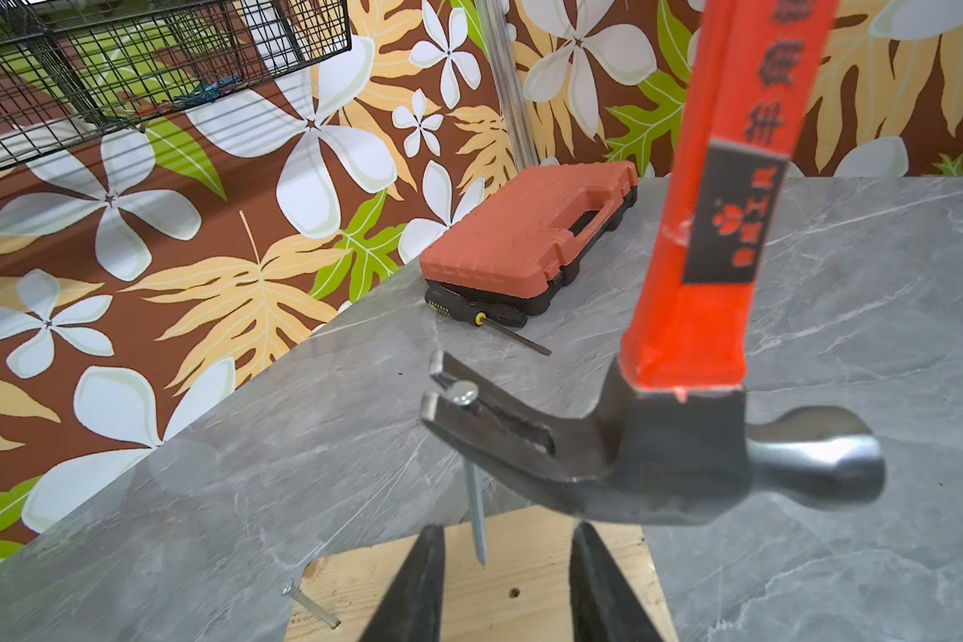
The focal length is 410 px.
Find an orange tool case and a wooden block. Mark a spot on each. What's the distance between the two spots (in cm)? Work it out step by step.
Orange tool case: pixel (529, 229), depth ~ 48.2 cm
Wooden block: pixel (493, 614), depth ~ 20.4 cm
Offset in the image plane ~ 23.9 cm
Depth offset = 48.2 - 20.4 = 27.8 cm
Total distance = sqrt(offset in the image plane**2 + depth offset**2) = sqrt(23.9**2 + 27.8**2) = 36.7 cm
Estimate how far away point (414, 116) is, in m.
0.658
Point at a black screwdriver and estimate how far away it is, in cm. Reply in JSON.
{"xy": [478, 317], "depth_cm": 45.4}
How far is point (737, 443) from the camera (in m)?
0.088
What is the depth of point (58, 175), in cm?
38.9
